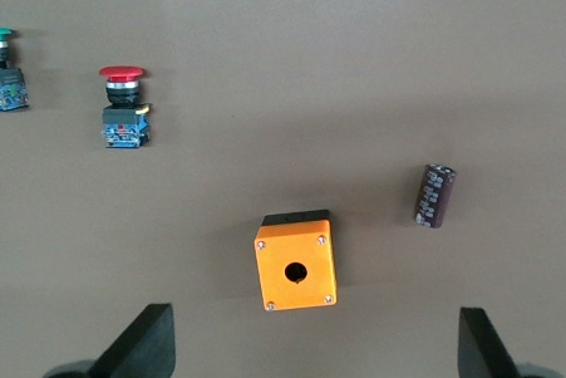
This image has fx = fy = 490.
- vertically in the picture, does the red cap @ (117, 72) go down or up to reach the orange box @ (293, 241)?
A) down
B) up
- A
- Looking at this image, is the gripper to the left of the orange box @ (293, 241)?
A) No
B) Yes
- A
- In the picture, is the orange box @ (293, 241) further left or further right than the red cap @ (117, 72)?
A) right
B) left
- A
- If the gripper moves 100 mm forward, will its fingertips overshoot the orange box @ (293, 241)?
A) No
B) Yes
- A
